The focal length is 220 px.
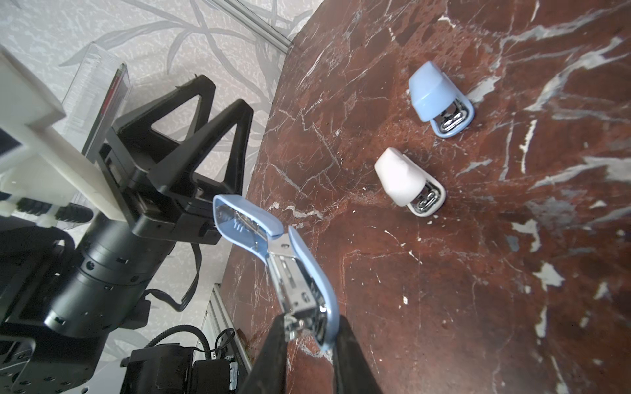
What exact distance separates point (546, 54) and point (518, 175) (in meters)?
0.075

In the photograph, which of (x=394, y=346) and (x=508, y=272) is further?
(x=394, y=346)

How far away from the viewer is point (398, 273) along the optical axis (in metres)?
0.182

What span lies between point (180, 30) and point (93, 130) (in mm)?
344

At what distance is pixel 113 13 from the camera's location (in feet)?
1.719

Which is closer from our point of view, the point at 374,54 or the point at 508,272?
the point at 508,272

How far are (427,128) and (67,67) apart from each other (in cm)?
73.0

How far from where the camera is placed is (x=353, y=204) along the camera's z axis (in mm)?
249

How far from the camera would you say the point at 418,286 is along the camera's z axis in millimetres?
165

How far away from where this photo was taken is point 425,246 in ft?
0.557

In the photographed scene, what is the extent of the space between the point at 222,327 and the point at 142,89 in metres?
0.575

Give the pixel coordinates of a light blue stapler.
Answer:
[290, 266]

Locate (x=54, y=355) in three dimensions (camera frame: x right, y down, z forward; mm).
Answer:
(-187, 109, 164)

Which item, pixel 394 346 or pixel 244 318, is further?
pixel 244 318

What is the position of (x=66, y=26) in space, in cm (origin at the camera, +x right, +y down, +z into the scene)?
(-52.7, -35.4, 48.6)

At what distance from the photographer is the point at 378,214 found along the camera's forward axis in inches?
8.52

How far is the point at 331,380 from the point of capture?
2.37 inches

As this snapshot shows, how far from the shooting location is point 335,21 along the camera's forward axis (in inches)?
16.92
